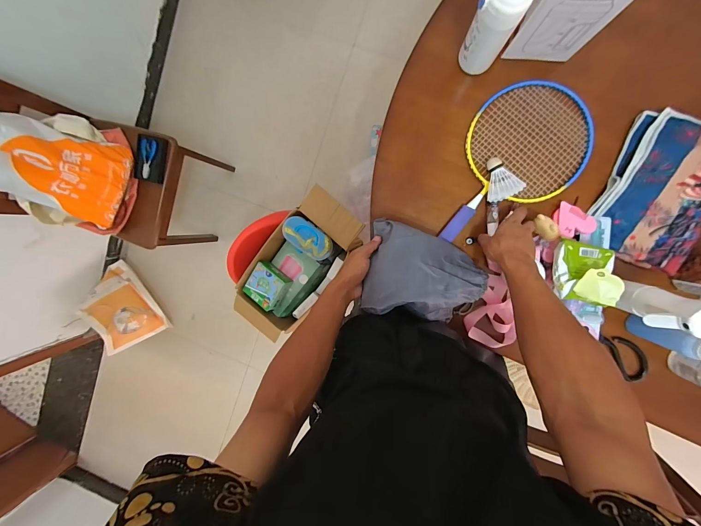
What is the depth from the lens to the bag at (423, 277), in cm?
54.9
